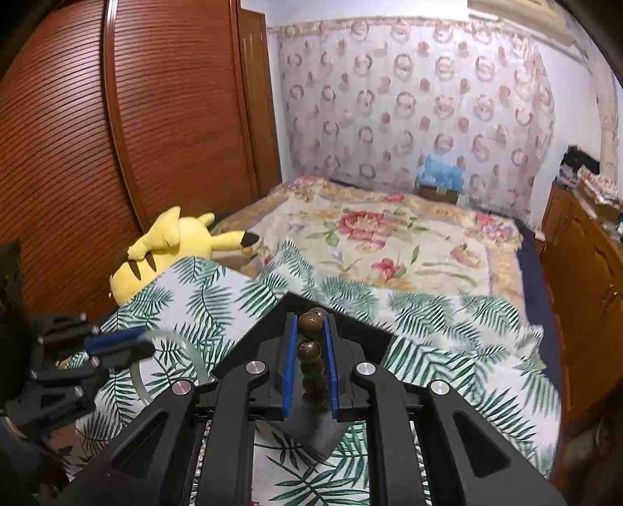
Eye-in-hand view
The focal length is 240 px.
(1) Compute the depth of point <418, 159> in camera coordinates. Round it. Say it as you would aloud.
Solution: One hundred sixty-six centimetres.
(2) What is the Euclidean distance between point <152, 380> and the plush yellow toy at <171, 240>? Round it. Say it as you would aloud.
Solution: Fifty-one centimetres.
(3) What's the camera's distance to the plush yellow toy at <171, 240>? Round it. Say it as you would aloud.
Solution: Sixty-four centimetres.
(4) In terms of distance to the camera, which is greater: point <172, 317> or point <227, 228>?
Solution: Point <227, 228>.
